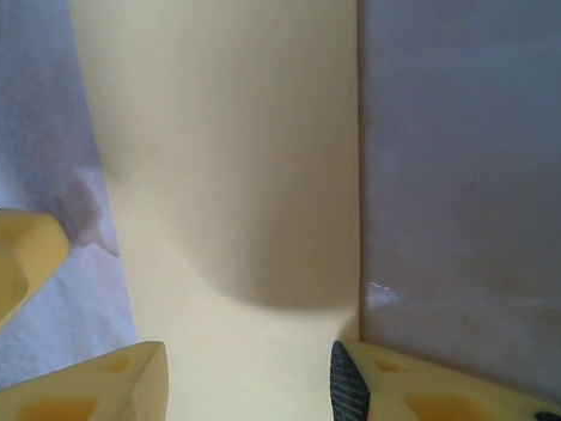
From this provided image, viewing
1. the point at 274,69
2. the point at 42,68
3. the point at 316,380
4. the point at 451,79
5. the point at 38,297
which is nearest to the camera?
the point at 451,79

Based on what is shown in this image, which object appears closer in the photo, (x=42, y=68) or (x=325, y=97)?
(x=325, y=97)

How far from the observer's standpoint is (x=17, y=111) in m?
0.181

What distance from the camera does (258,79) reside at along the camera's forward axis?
0.297ft

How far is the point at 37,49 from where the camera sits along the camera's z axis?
0.492ft

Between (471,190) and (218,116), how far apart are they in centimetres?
5.5

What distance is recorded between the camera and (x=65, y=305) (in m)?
0.219

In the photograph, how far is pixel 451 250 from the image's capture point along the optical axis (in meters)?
0.076

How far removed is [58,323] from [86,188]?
4.35 inches

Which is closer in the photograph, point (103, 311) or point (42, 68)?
point (42, 68)

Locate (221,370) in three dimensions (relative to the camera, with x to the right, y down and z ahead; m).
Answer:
(-0.017, 0.046, 0.138)

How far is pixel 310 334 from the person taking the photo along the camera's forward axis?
106 millimetres

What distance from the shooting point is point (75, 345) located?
0.746ft

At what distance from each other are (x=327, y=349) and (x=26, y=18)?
0.461 ft

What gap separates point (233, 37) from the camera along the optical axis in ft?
0.298

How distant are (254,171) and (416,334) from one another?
45 millimetres

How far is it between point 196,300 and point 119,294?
0.052m

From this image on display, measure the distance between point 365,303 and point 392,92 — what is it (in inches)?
1.60

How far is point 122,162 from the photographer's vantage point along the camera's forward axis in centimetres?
13.7

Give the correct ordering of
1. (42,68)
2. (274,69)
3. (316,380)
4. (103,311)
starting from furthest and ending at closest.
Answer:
(103,311) > (42,68) > (316,380) > (274,69)

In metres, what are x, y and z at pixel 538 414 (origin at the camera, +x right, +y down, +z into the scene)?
(0.035, 0.027, 0.067)

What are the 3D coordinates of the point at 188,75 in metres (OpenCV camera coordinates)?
(-0.021, -0.030, 0.104)

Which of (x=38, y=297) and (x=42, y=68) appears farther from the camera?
(x=38, y=297)
